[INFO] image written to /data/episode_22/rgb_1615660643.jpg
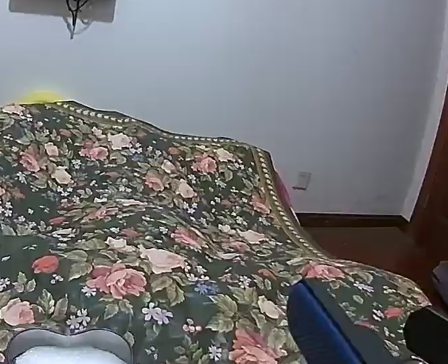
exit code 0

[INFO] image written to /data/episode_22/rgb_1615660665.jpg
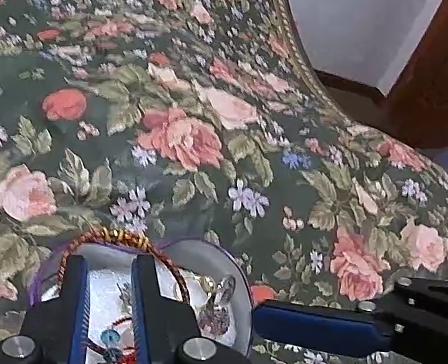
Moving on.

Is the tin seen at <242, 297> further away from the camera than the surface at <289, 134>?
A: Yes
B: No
B
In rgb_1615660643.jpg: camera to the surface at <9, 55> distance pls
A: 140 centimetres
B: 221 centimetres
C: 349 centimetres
A
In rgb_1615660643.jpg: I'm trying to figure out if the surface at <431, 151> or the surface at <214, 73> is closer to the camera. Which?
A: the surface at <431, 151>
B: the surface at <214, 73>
B
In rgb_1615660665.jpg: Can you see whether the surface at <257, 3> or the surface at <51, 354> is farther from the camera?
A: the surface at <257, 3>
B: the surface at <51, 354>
A
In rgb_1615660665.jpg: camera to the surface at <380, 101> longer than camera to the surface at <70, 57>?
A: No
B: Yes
B
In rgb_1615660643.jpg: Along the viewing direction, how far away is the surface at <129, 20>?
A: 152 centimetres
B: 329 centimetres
A
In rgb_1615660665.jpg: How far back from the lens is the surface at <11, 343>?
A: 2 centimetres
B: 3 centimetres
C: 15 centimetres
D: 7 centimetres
D
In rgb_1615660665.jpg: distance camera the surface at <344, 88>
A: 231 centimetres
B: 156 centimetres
A
